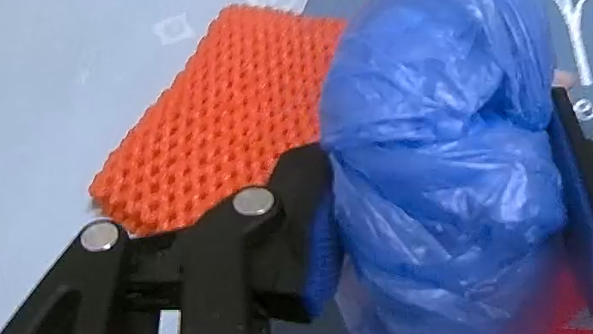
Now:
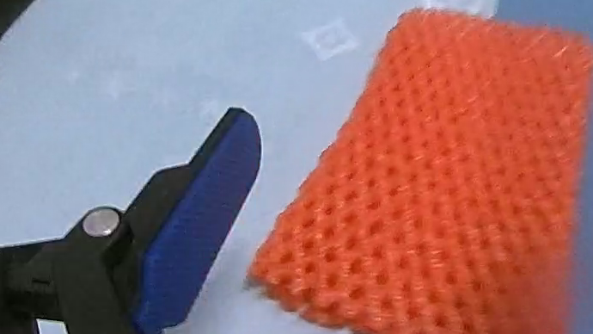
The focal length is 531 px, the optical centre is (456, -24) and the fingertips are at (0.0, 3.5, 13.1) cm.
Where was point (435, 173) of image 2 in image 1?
[221, 126]
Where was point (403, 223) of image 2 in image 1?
[192, 159]
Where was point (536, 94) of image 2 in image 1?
[311, 70]
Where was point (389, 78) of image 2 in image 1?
[202, 56]
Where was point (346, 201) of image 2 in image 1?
[155, 142]
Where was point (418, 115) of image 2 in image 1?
[217, 83]
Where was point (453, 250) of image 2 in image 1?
[225, 180]
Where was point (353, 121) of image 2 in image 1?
[172, 87]
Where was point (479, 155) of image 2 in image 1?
[258, 114]
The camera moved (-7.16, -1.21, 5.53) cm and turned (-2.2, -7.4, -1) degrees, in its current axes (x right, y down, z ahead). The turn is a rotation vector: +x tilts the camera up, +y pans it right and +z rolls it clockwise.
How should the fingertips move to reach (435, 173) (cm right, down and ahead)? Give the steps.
Match in image 1: (221, 126)
Lens distortion: too large to triangulate
Depth by eye ≈ 17.8 cm
Right of the camera ≈ -0.7 cm
Down from the camera ≈ 6.9 cm
From the fingertips = (right, down, depth) − fingertips = (-0.7, 6.9, 17.8) − (0.0, 3.5, 13.1) = (-0.7, 3.4, 4.7) cm
Between the fingers? no
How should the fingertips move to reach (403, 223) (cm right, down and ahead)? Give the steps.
Match in image 1: (192, 159)
Lens distortion: too large to triangulate
Depth by eye ≈ 16.1 cm
Right of the camera ≈ -1.7 cm
Down from the camera ≈ 8.1 cm
From the fingertips = (right, down, depth) − fingertips = (-1.7, 8.1, 16.1) − (0.0, 3.5, 13.1) = (-1.7, 4.6, 3.0) cm
Between the fingers? no
